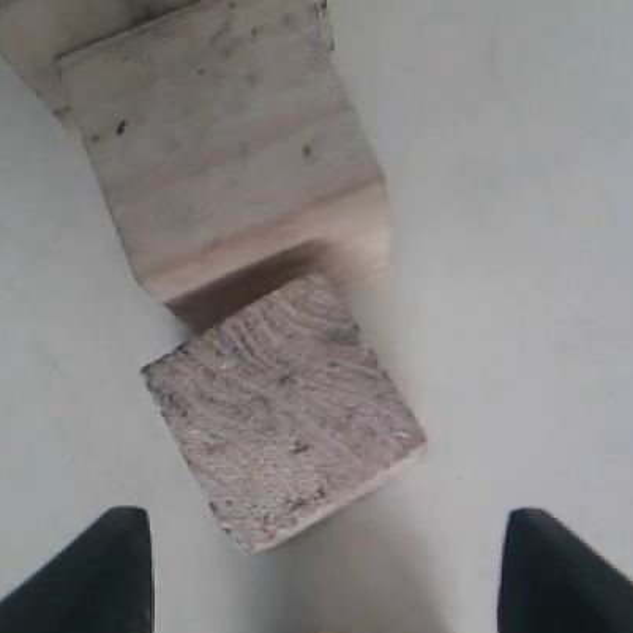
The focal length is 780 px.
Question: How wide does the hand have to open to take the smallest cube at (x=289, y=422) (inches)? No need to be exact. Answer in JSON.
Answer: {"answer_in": 2}

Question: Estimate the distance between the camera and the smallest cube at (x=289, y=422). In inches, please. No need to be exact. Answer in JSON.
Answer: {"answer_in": 7}

